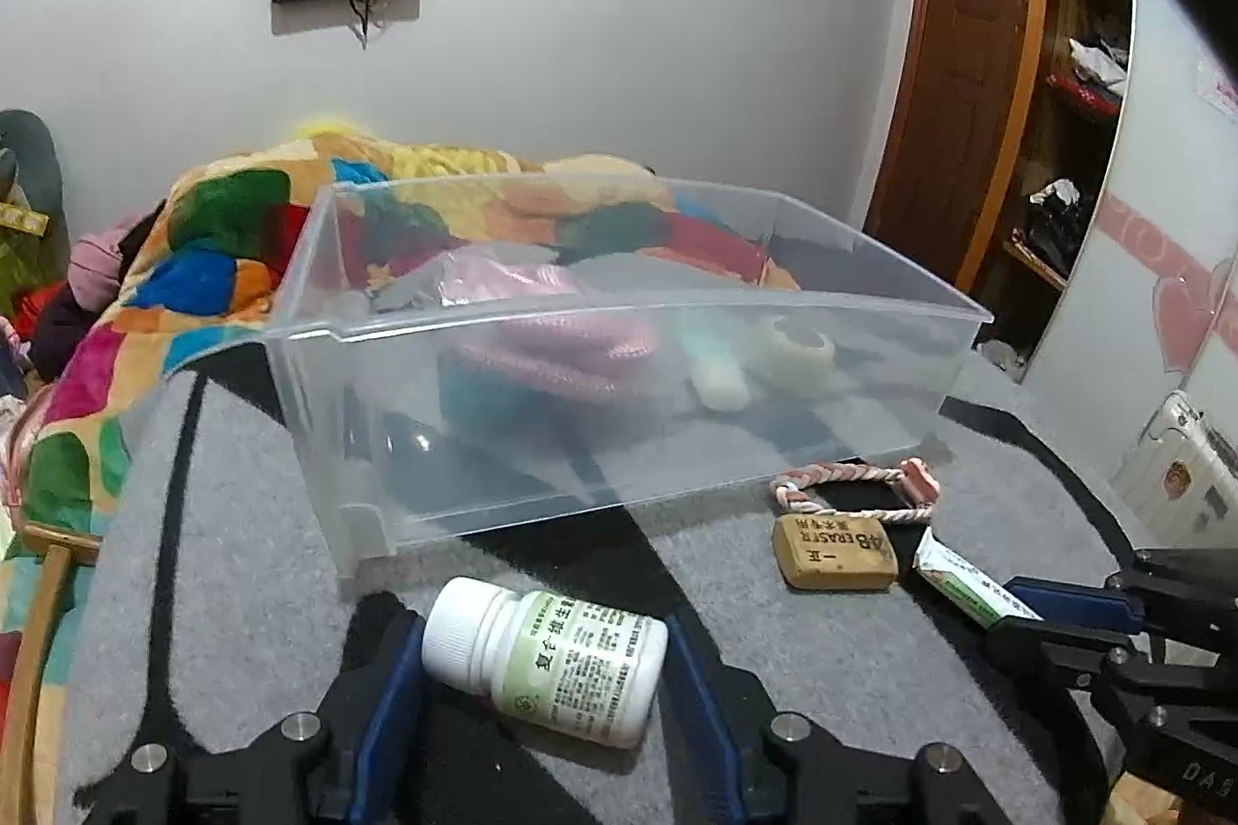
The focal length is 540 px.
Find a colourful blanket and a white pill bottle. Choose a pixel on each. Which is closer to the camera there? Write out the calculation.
Colourful blanket: pixel (213, 268), depth: about 48.8 cm
White pill bottle: pixel (548, 662), depth: about 10.3 cm
Compare the depths: 10.3 < 48.8
Closer to the camera: white pill bottle
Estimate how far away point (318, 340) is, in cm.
9.9
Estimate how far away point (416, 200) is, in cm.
21.9
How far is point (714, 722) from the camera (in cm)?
8.1
